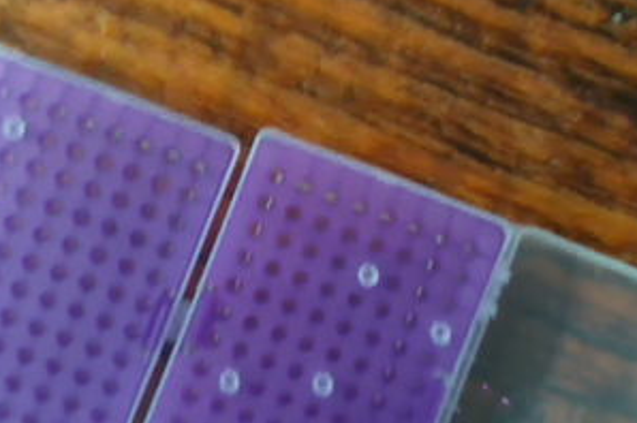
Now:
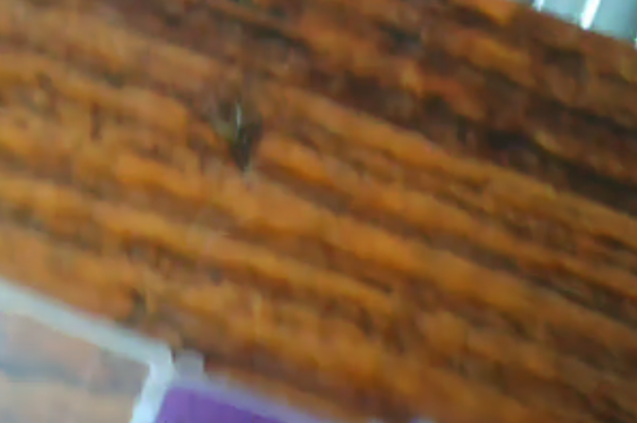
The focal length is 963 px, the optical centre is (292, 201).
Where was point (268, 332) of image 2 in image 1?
[113, 49]
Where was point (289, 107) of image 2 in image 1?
out of view
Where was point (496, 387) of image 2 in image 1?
[348, 114]
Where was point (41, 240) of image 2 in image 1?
out of view
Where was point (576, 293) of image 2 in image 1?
[431, 19]
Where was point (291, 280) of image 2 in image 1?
out of view
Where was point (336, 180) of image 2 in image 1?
out of view
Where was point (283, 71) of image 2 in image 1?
out of view
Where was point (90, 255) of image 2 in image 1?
out of view
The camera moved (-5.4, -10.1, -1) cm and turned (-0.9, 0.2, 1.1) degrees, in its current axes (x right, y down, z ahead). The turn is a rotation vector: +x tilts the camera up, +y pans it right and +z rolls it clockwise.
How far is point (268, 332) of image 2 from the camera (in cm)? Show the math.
Same point in image 1: (113, 49)
Lens distortion: small
Corrected for the turn = (113, 49) rotated by (0.9, -0.2, -1.1) degrees = (106, 37)
Shift in y = 37 - 332 = -295 px
Pixels from centre = 37 - 201 = -164 px
Depth = (focal length * move down - pixels from centre * move ahead) / shift = (963 * (-10.1) - (-164) * (-1)) / (-295) = (-9726.3 - 164) / (-295) = -9890.3 / (-295) = 33.5 cm
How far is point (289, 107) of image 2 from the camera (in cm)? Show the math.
Same point in image 1: out of view, so can't triangulate
Estimated depth: about 33.6 cm
